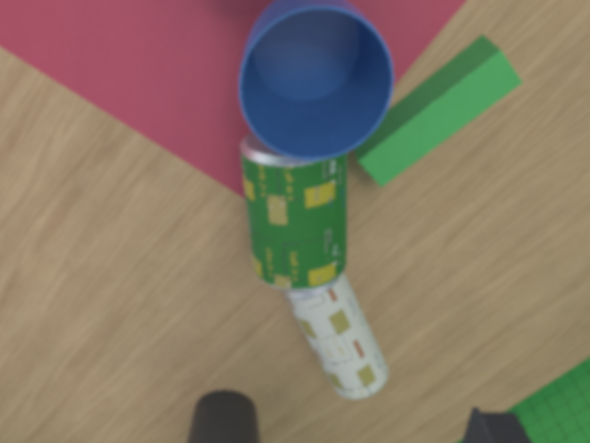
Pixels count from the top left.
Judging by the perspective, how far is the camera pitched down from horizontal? 60°
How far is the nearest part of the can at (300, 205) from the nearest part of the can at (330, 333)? 0.8 cm
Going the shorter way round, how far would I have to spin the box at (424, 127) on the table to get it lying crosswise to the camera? 40°
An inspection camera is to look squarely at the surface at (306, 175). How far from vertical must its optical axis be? 10°
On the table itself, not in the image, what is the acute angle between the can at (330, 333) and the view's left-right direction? 67°
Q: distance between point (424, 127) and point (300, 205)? 10.0 cm
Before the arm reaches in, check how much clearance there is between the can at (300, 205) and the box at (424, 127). 0.8 cm
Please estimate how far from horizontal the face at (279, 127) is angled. 87°
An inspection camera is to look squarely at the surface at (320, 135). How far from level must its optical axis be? 3°
